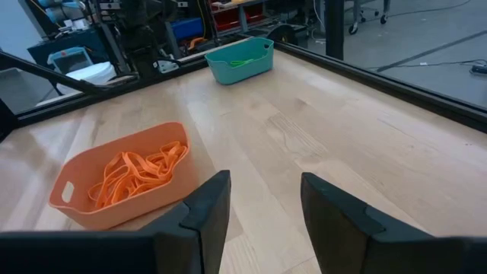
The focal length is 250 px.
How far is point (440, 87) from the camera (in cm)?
194.2
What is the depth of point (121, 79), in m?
0.696
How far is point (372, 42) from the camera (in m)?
3.085
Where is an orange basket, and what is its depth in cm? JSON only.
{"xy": [81, 172], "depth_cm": 32.1}
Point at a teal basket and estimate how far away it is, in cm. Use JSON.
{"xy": [251, 53], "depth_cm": 63.9}
